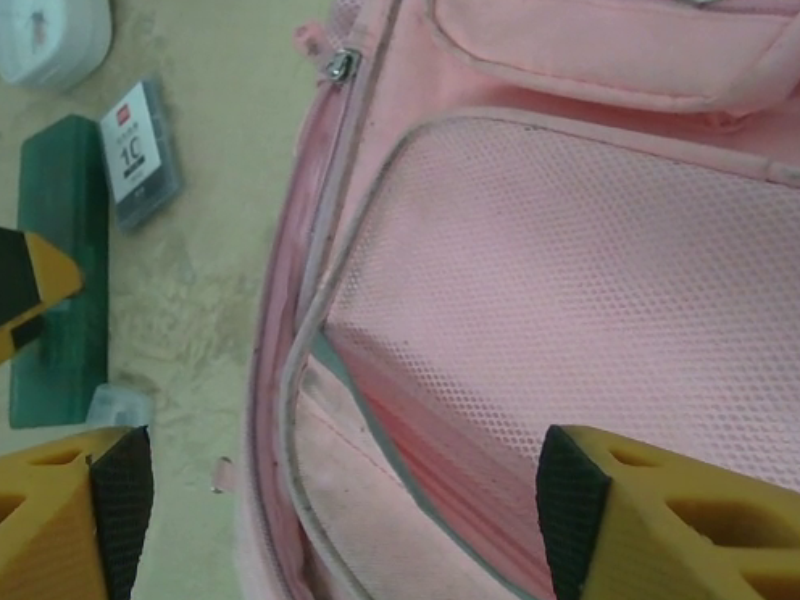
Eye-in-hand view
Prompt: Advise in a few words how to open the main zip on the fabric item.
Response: Grip the zip pull and slide gently

Prompt: From the wrist camera, does the student bag @ (602, 329) show up left or right of the gripper? Tell me briefly.
Response: Pretty sure it's right.

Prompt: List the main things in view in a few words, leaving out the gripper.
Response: Pink bag, green case, small labelled box, white container

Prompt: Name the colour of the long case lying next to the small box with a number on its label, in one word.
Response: Green

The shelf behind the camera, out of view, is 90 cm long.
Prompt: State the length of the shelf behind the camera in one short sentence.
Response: The shelf is 90 cm long.

